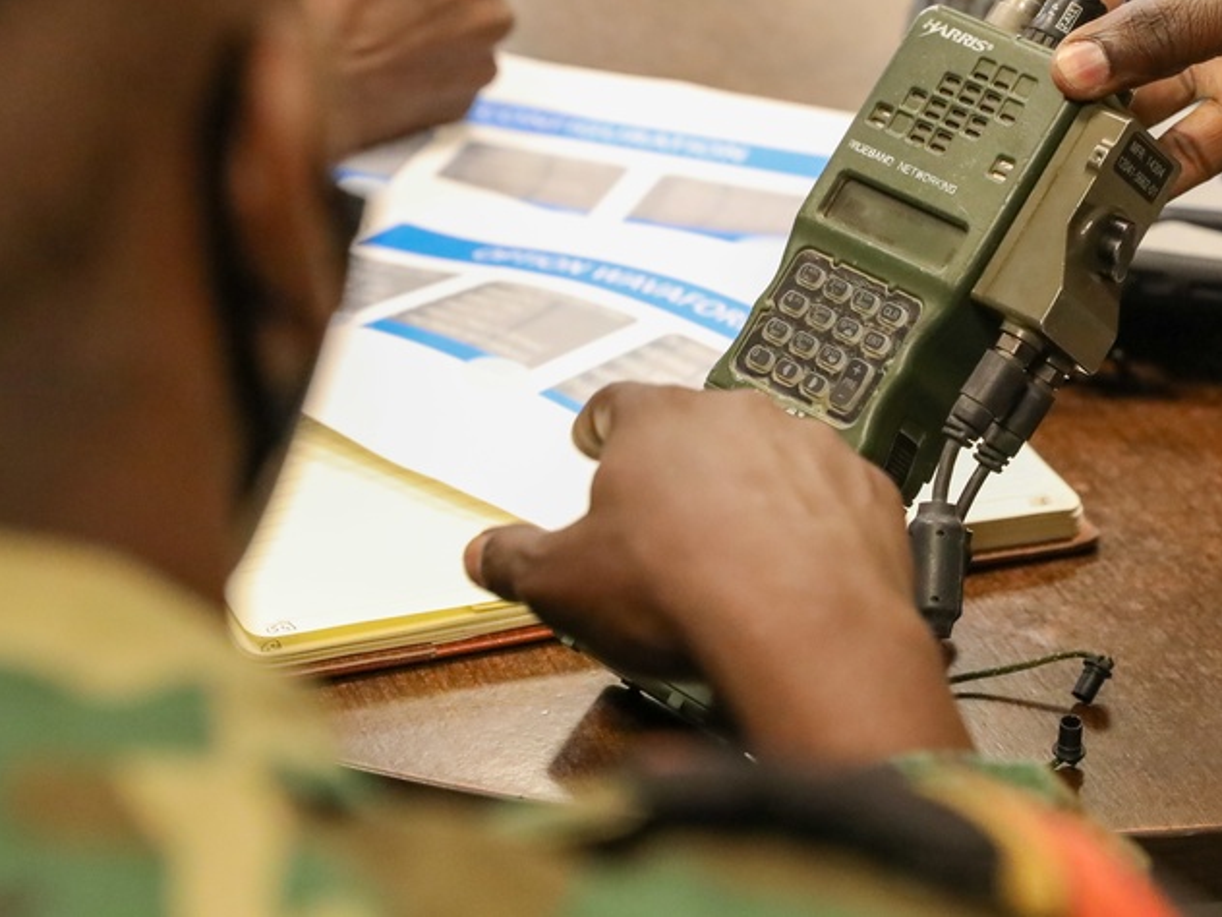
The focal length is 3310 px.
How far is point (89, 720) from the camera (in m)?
0.729
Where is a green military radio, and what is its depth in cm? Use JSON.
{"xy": [958, 260], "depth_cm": 106.0}
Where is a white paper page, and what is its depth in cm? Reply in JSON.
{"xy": [581, 240], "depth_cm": 128.7}
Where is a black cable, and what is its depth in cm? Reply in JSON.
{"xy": [1083, 681], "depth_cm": 105.6}
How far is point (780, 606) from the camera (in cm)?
91.7
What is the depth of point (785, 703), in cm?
89.9
